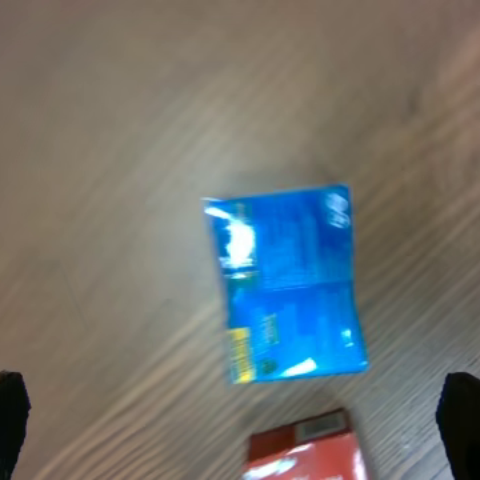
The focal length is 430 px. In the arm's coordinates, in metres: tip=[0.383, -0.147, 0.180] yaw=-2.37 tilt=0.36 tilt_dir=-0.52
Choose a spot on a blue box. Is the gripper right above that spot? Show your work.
Blue box: at (282, 232)
Spot straight below the gripper: (255, 274)
Offset right in the image ~ 0.015 m
Offset up in the image ~ 0.025 m
Image right, in the arm's axes = (cos(yaw), sin(yaw)) = (cos(-2.37), sin(-2.37)) = (-0.717, -0.697)
Image up, in the arm's axes = (-sin(yaw), cos(yaw)) = (0.697, -0.717)
Move = offset right * image right + offset up * image up = 0.015 * (-0.717, -0.697) + 0.025 * (0.697, -0.717) = (0.007, -0.028) m
Target = tip + move = (0.383, -0.147) + (0.007, -0.028) = (0.390, -0.175) m
Distance to move = sqrt(0.007**2 + (-0.028)**2) = 0.029 m
Lined up (within 0.02 m)? 0.029 >= 0.02, so no
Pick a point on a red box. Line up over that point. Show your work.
Red box: at (308, 451)
Spot straight below the gripper: (255, 274)
Offset right in the image ~ 0.034 m
Offset up in the image ~ -0.107 m
Image right, in the arm's axes = (cos(yaw), sin(yaw)) = (cos(-2.37), sin(-2.37)) = (-0.717, -0.697)
Image up, in the arm's axes = (-sin(yaw), cos(yaw)) = (0.697, -0.717)
Move = offset right * image right + offset up * image up = 0.034 * (-0.717, -0.697) + (-0.107) * (0.697, -0.717) = (-0.099, 0.053) m
Target = tip + move = (0.383, -0.147) + (-0.099, 0.053) = (0.284, -0.094) m
Distance to move = sqrt((-0.099)**2 + 0.053**2) = 0.112 m
Already lined up (within 0.02 m)? 0.112 >= 0.02, so no
